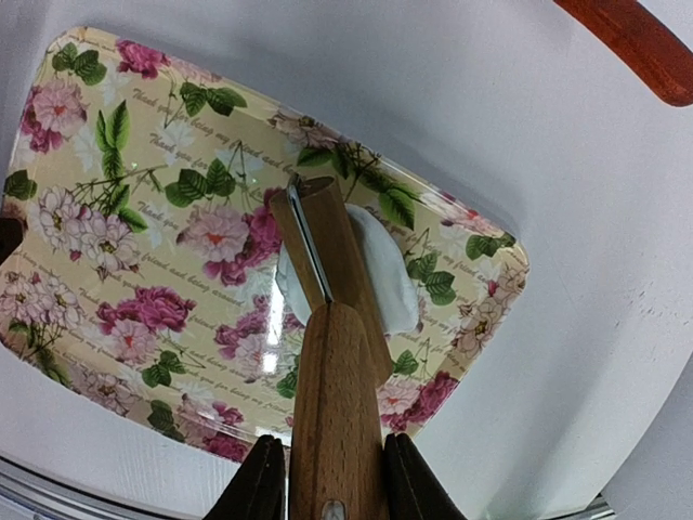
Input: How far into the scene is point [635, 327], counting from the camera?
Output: In camera coordinates, point [635, 327] has a depth of 24.4 centimetres.
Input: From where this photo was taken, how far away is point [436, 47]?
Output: The camera depth at point [436, 47] is 16.8 centimetres.
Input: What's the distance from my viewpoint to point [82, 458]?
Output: From the lens, point [82, 458] is about 23.9 centimetres away.
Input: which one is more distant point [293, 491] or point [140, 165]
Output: Comparing point [140, 165] and point [293, 491], the more distant object is point [140, 165].
